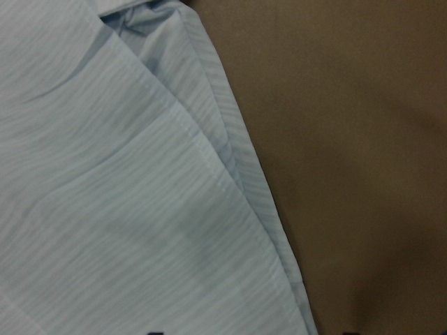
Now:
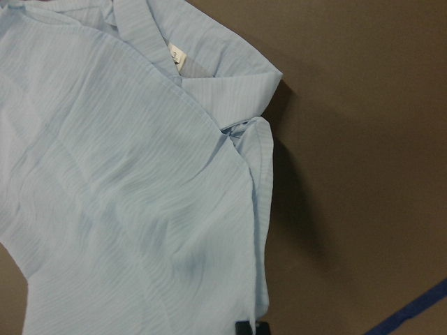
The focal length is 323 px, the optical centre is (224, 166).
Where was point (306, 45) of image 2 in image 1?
out of view
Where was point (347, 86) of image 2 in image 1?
out of view
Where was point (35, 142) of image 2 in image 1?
out of view
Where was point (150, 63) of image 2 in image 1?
out of view
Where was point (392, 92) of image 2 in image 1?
out of view
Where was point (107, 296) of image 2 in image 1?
out of view
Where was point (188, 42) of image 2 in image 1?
out of view
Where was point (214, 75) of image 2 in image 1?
out of view
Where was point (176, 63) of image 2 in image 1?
out of view
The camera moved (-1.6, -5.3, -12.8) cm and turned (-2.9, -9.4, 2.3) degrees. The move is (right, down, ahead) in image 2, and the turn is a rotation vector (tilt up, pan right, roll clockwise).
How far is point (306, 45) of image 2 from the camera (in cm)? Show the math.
Match in image 1: out of view, so can't triangulate
Estimated depth ≈ 27.2 cm
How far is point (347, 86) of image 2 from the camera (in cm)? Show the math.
Match in image 1: out of view, so can't triangulate
Estimated depth ≈ 26.0 cm
